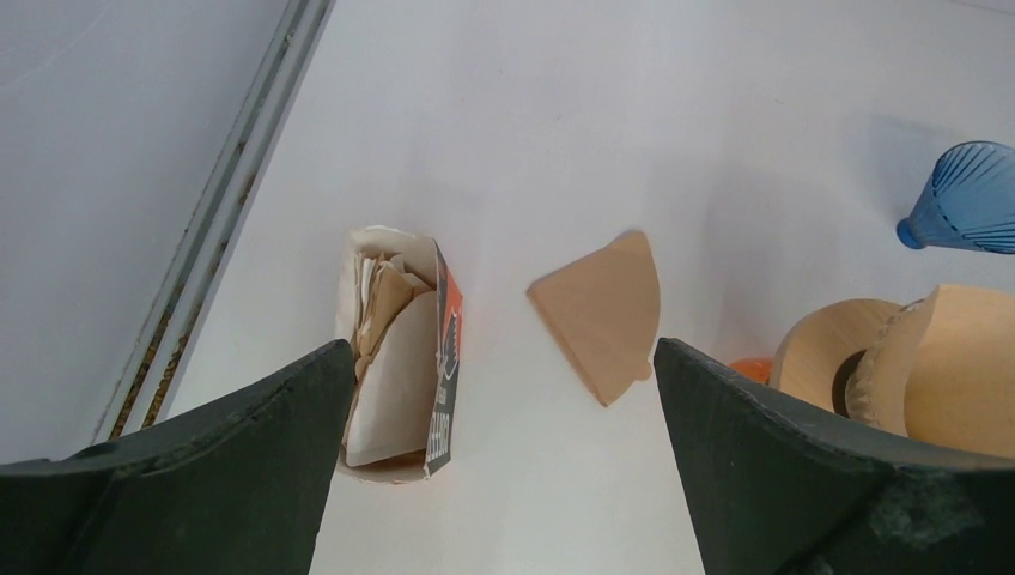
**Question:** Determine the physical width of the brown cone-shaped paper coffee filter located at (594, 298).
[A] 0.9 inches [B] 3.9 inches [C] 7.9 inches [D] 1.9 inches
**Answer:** B

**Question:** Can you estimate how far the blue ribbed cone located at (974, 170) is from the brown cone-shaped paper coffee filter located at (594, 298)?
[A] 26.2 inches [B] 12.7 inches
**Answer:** B

